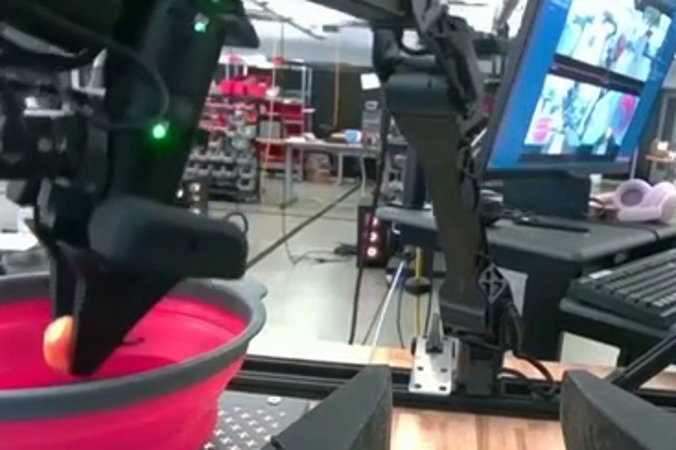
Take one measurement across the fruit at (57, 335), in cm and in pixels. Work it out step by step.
Real span ~ 2.8 cm
Endpoints: (56, 369), (59, 317)
Span in pixels = sqrt((59 - 56)**2 + (369 - 317)**2) = 52 px
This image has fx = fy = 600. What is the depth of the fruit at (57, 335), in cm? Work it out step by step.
Distance from the camera = focal length * real span / span in pixels = 600 * 2.8 / 52 = 32.3 cm
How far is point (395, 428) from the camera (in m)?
0.663
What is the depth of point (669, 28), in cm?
128.1
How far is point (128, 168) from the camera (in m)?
0.300
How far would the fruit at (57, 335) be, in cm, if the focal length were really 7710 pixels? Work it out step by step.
Distance from the camera = focal length * real span / span in pixels = 7710 * 2.8 / 52 = 415.2 cm
